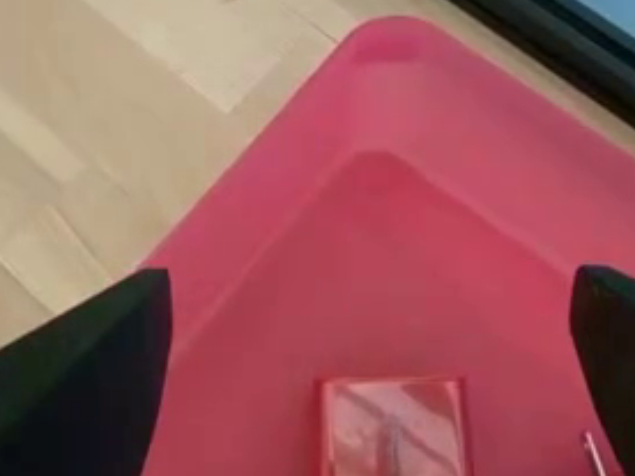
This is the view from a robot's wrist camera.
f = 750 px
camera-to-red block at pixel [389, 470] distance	21.4 centimetres.
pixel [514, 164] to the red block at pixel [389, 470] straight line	10.3 centimetres.
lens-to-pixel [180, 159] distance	27.3 centimetres.
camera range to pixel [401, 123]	26.5 centimetres.
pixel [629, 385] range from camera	9.3 centimetres.
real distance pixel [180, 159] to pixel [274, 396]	9.1 centimetres.
